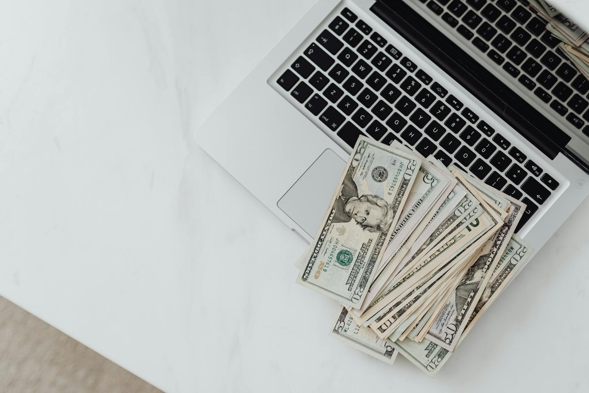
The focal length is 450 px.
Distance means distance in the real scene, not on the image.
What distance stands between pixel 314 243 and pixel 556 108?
397 mm

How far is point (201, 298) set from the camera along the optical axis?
66 centimetres

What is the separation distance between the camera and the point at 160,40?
0.72 metres

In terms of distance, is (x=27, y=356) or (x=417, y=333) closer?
(x=417, y=333)

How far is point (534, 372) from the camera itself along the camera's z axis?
0.64 m

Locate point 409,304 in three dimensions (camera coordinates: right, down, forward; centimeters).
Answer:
(16, 15, 62)

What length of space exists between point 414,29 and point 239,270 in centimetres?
44

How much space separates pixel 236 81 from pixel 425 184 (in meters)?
0.33

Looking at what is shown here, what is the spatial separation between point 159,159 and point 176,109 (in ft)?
0.27

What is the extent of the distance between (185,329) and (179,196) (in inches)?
7.7

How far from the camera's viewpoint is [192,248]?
0.67m

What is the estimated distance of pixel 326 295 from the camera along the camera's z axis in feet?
2.08

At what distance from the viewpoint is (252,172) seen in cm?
66

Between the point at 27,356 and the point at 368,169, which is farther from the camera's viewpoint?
the point at 27,356

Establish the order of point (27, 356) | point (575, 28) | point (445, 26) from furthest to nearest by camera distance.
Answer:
point (27, 356) > point (445, 26) > point (575, 28)

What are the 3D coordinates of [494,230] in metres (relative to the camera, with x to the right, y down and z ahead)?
(0.28, 0.05, 0.62)

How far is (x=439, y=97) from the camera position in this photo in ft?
2.16

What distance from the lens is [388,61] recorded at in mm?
667

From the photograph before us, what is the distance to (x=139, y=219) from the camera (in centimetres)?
67

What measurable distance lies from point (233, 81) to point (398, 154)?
11.2 inches

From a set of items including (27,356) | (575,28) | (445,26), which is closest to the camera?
(575,28)

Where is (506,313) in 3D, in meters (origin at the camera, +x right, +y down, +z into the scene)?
(0.31, 0.17, 0.65)

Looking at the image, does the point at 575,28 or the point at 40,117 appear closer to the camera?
the point at 575,28
